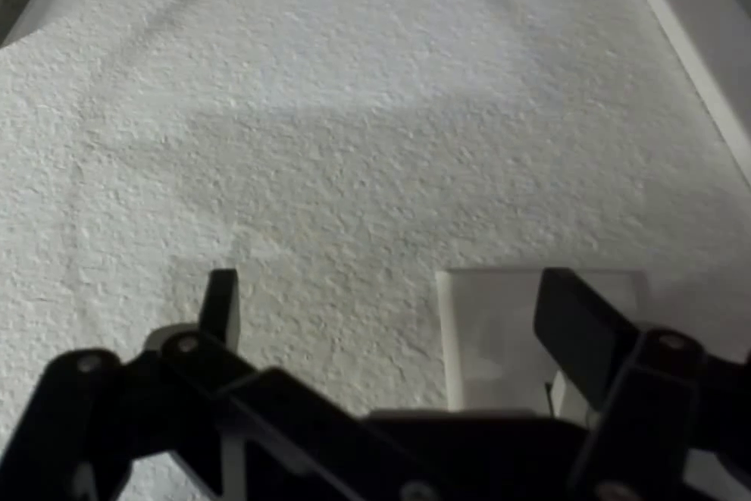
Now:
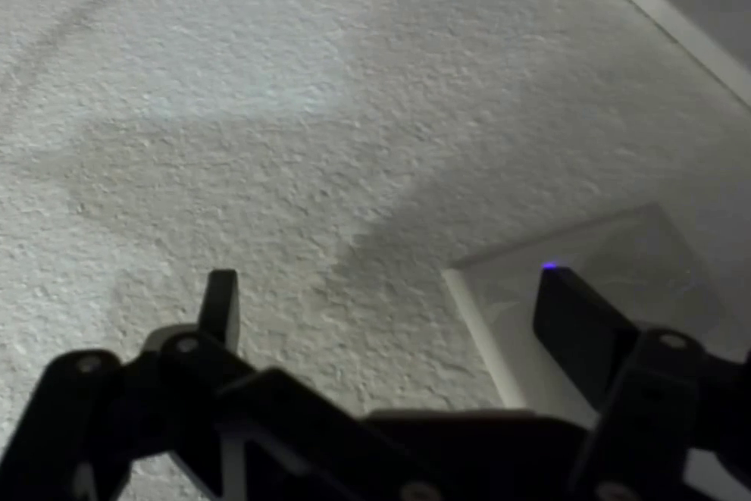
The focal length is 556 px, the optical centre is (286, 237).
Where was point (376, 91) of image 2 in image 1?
[438, 112]
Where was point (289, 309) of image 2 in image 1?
[301, 265]
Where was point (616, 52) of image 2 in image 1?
[665, 136]
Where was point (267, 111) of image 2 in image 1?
[340, 103]
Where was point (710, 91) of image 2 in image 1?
[736, 192]
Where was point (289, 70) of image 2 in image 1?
[370, 75]
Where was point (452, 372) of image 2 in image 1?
[413, 351]
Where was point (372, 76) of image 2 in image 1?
[439, 99]
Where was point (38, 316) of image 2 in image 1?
[106, 212]
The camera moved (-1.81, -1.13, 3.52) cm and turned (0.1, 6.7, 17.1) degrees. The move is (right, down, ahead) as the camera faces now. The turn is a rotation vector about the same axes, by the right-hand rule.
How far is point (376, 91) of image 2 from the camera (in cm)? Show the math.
Match in image 1: (438, 112)
Lens distortion: small
Without the rotation = (438, 112) rotated by (-0.1, -6.7, -17.1) degrees = (329, 87)
Disparity in x = 329 - 376 = -47 px
Pixels from centre = 329 - 286 = 43 px
Depth = (focal length * move right - pixels from centre * move ahead) / disparity = (556 * (-1.81) - 43 * 3.52) / (-47) = (-1006.36 - 151.36) / (-47) = -1157.72 / (-47) = 24.6 cm
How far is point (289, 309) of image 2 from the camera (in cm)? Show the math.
Match in image 1: (301, 265)
Lens distortion: small
Without the rotation = (301, 265) rotated by (-0.1, -6.7, -17.1) degrees = (245, 270)
Disparity in x = 245 - 289 = -44 px
Pixels from centre = 245 - 286 = -41 px
Depth = (focal length * move right - pixels from centre * move ahead) / disparity = (556 * (-1.81) - (-41) * 3.52) / (-44) = (-1006.36 - (-144.32)) / (-44) = -862.04 / (-44) = 19.6 cm
